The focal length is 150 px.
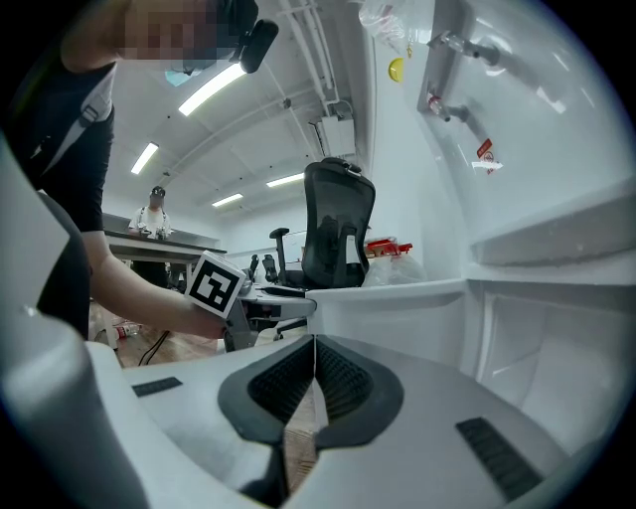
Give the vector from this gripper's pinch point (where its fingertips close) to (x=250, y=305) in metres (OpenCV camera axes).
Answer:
(-0.087, 0.014, 0.093)

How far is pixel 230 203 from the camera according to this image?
4.876 m

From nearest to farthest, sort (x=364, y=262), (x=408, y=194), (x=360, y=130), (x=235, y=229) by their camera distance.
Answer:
(x=364, y=262) < (x=408, y=194) < (x=360, y=130) < (x=235, y=229)

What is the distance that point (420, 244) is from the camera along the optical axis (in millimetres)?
941

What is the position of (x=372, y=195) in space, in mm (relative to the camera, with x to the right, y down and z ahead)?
(364, -417, 895)

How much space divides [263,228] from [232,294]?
209.64 inches

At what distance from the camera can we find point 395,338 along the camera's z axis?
19.1 cm

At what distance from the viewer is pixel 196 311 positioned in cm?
17.9

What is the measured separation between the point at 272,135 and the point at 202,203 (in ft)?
12.510

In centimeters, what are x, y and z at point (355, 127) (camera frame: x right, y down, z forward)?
(75.3, -254.5, 228.7)

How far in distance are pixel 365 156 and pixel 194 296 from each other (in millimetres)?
3465

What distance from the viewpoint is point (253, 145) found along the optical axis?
2828 millimetres

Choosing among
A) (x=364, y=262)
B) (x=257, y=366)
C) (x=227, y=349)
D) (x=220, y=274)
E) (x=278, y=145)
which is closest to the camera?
(x=257, y=366)

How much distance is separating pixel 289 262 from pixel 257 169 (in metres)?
2.870

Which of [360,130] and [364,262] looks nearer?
[364,262]

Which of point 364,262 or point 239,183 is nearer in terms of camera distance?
point 364,262

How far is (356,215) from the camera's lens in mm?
867

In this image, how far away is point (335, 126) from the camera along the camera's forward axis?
2.055m

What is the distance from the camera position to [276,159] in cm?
342.0

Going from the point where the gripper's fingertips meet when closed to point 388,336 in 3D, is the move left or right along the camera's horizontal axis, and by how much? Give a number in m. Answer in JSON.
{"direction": "right", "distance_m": 0.113}

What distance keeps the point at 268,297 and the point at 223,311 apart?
0.227ft

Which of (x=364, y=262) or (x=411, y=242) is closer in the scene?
(x=364, y=262)

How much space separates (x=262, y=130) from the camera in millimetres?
2474

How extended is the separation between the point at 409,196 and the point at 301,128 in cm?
241.1

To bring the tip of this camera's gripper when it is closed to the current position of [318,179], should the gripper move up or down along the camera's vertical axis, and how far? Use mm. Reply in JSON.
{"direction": "up", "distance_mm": 460}

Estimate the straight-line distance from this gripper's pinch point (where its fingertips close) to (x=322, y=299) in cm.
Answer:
14.3

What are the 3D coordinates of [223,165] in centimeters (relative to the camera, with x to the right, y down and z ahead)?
(-248.5, -250.5, 321.8)
